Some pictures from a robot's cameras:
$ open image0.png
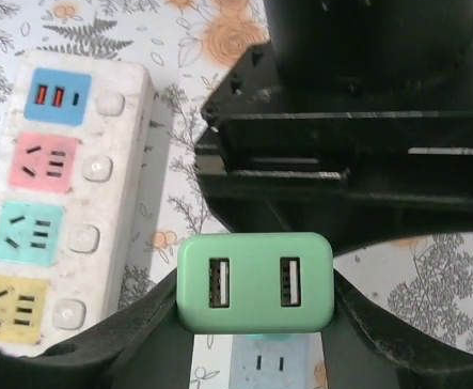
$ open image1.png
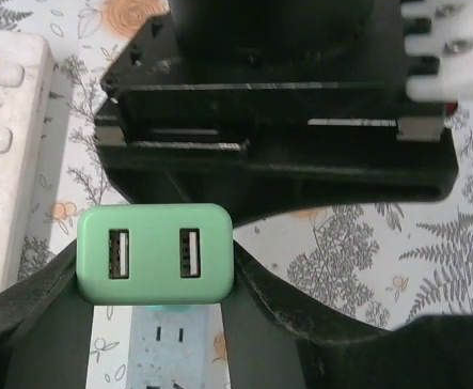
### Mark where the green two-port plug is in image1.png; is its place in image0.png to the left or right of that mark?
right

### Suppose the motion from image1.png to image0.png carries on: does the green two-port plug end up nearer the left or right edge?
right

